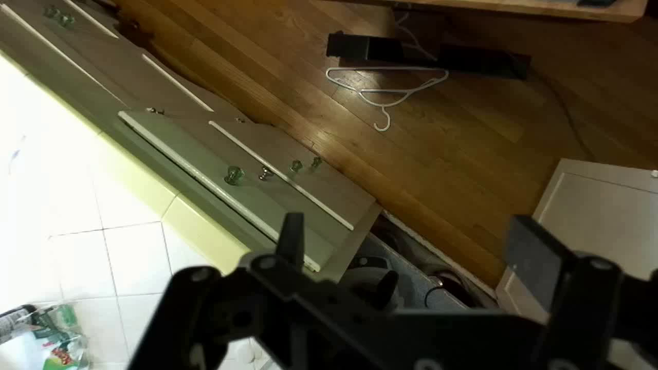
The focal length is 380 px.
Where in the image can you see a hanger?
(385, 92)

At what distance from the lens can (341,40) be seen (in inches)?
47.84

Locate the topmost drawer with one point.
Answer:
(265, 203)

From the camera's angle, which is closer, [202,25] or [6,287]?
[6,287]

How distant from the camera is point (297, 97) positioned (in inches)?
55.60

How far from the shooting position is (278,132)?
1.353 metres

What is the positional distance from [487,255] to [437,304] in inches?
14.95

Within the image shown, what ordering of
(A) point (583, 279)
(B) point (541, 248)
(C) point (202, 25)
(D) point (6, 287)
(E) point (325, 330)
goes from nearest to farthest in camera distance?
(E) point (325, 330) < (A) point (583, 279) < (B) point (541, 248) < (D) point (6, 287) < (C) point (202, 25)

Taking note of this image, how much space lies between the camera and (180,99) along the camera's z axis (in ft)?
3.322

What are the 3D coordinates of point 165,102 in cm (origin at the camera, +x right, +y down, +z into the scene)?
(-39.9, -20.3, 90.9)

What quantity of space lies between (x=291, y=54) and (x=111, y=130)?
919 mm

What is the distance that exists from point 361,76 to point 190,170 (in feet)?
2.812

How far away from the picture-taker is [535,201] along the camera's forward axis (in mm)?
1257

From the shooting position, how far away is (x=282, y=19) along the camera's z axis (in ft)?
4.567

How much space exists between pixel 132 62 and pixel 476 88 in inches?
41.29

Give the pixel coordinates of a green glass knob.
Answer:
(234, 176)

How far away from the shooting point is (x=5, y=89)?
599mm

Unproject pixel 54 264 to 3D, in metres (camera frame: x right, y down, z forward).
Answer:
(-0.460, 0.129, 0.628)

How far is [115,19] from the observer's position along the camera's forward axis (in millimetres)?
1420

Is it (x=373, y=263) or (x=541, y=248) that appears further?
(x=373, y=263)
